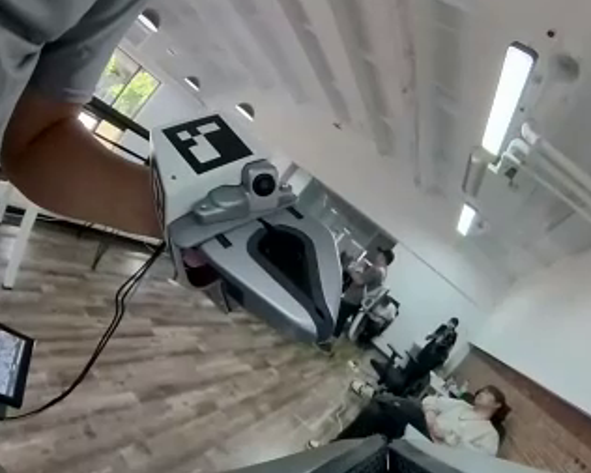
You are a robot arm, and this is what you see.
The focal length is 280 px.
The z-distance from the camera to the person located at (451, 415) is 1.59 m.
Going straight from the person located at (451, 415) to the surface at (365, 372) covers 1.89 m.
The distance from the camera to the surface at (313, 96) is 5.41 m.
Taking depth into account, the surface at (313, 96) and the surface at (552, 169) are 4.62 m apart.
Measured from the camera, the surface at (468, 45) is 2.17 m away.
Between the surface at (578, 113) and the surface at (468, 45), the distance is 1.19 m.
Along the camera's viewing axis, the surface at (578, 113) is 1.48 m out.
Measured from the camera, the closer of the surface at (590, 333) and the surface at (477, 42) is the surface at (590, 333).
